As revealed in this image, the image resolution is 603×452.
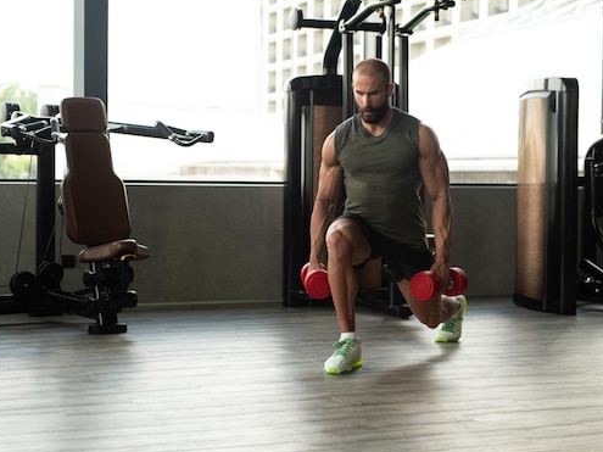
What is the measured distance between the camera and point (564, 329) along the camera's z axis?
16.5 ft

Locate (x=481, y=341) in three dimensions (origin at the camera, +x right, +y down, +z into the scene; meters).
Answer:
(0.83, 0.53, 4.63)

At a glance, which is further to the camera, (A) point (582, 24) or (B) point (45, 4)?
(A) point (582, 24)

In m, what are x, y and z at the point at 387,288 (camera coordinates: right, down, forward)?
(0.47, 0.34, 5.50)

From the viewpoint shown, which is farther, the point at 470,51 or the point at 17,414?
the point at 470,51

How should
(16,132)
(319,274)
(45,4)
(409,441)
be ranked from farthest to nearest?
(45,4) → (16,132) → (319,274) → (409,441)

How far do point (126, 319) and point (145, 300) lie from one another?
470 mm

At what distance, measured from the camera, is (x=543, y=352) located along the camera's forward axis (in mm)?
4352

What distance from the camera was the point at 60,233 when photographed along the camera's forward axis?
5.54 meters

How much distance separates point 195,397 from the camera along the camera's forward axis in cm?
336

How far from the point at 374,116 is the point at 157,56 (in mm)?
2292

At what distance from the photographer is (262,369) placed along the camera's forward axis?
12.7 feet

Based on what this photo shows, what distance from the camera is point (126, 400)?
3316mm

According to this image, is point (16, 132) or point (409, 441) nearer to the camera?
point (409, 441)

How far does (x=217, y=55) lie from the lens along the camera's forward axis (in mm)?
6013

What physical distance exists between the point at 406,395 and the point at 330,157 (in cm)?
107

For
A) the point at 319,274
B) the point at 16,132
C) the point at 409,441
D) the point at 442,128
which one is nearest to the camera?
the point at 409,441

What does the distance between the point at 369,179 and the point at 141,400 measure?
1307 millimetres

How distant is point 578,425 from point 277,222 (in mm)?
3223

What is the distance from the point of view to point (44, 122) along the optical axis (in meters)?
4.88

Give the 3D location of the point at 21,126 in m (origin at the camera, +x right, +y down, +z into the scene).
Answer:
(-1.32, -0.47, 4.77)

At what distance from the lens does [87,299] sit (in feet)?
15.9

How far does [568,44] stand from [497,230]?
1.50 m
